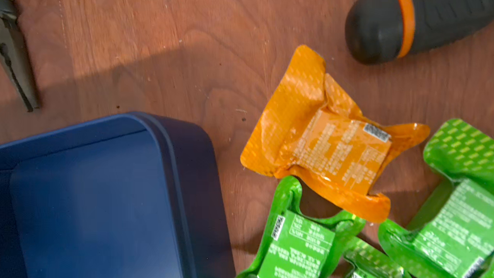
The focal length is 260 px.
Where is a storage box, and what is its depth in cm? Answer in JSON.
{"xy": [70, 225], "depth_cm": 20.7}
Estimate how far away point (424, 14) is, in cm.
11.6
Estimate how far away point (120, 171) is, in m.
0.193
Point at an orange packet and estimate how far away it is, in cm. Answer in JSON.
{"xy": [315, 140], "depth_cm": 14.4}
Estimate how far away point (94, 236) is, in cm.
20.2
